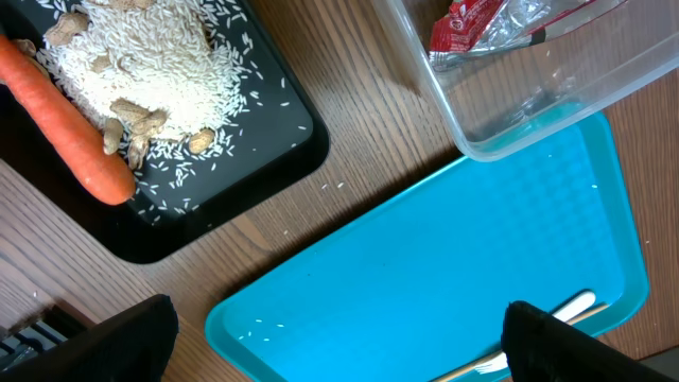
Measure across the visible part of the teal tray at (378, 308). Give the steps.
Physical size ≈ 43.1 cm
Edge pixels: (215, 350), (630, 213)
Apparent size = √((630 − 215)² + (350 − 213)²) = 437 px
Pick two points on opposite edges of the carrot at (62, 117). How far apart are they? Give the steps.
Physical size ≈ 2.5 cm
Edge pixels: (44, 134), (74, 108)
Apparent size = √((74 − 44)² + (134 − 108)²) = 40 px
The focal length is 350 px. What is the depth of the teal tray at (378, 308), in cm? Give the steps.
Distance = focal length × physical size / apparent size = 350 × 43.1 / 437 = 34.5 cm
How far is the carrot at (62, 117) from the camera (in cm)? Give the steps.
Distance = focal length × physical size / apparent size = 350 × 2.5 / 40 = 21.9 cm
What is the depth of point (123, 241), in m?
0.269
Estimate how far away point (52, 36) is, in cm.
21.6
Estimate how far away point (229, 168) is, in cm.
27.7
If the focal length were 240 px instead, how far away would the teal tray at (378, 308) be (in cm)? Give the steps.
Distance = focal length × physical size / apparent size = 240 × 43.1 / 437 = 23.7 cm
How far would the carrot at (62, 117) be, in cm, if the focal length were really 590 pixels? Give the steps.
Distance = focal length × physical size / apparent size = 590 × 2.5 / 40 = 36.9 cm
